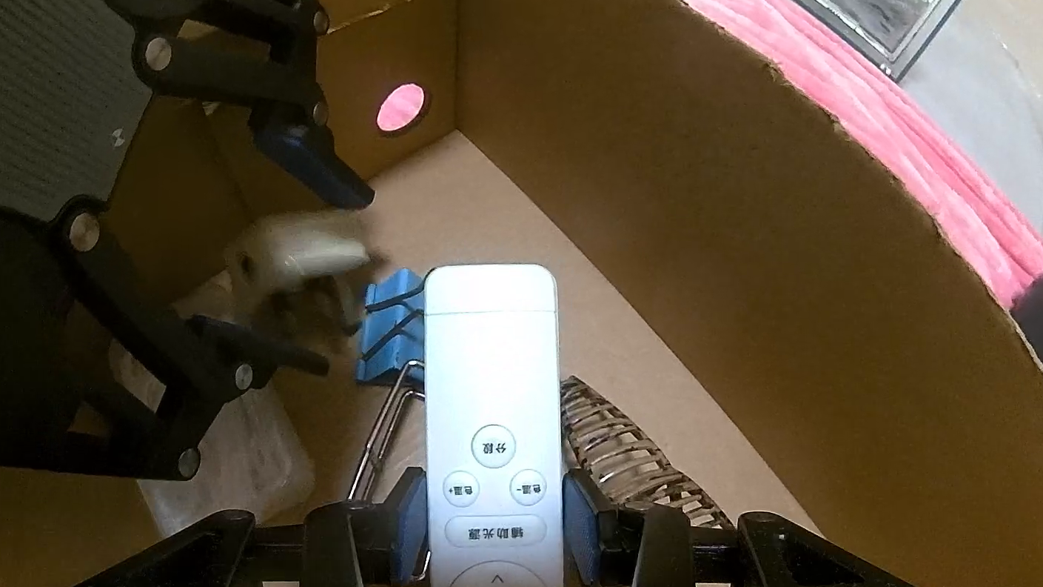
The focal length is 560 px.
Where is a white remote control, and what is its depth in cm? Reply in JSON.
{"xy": [491, 400], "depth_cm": 14.3}
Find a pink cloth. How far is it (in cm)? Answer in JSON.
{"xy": [869, 81], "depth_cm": 32.3}
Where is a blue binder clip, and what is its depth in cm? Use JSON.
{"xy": [388, 330], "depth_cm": 20.1}
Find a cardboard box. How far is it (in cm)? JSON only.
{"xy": [721, 252], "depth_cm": 15.6}
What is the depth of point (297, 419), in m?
0.196
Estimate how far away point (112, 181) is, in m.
0.085
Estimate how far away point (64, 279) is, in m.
0.083
